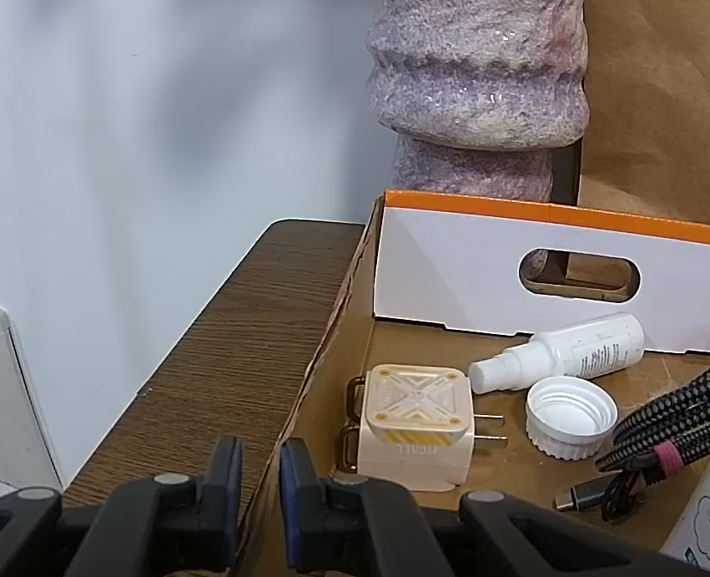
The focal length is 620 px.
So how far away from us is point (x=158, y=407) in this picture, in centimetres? 27.7
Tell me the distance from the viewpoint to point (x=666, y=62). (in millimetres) 342
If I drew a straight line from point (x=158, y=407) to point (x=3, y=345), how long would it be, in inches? 20.2
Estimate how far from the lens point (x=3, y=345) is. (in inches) 26.3
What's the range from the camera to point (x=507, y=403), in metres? 0.282
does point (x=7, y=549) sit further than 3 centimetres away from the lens Yes
